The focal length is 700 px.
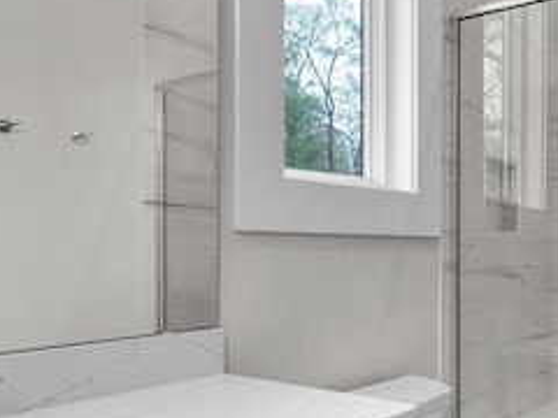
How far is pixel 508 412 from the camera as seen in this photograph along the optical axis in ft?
7.24

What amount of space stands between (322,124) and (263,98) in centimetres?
28

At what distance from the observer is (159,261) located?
4.67ft

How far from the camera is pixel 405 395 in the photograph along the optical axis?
1727 millimetres

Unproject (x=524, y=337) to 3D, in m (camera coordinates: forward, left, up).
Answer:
(2.28, -0.85, -0.45)

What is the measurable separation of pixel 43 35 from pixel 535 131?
159 cm

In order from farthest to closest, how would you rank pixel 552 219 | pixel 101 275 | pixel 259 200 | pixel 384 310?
pixel 552 219 → pixel 384 310 → pixel 259 200 → pixel 101 275

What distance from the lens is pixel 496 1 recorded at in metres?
2.29

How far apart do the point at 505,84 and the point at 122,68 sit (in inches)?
53.8

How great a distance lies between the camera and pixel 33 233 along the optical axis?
1275 mm

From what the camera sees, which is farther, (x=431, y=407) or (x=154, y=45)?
(x=431, y=407)

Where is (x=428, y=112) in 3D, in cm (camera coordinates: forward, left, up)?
(207, -46, 29)

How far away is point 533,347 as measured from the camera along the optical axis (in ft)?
7.49

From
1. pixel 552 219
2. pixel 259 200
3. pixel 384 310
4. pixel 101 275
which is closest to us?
pixel 101 275

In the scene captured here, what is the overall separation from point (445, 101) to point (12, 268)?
55.1 inches

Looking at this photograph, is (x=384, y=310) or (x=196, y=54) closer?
(x=196, y=54)

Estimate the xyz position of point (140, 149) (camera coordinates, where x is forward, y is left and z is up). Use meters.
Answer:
(1.42, 0.24, 0.11)

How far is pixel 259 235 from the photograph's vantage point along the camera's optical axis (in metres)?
1.62

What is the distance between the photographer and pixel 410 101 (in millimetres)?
2041

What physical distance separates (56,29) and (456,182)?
51.2 inches

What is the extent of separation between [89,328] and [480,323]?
4.35 feet

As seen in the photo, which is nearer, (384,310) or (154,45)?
(154,45)

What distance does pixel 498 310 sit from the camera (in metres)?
2.25
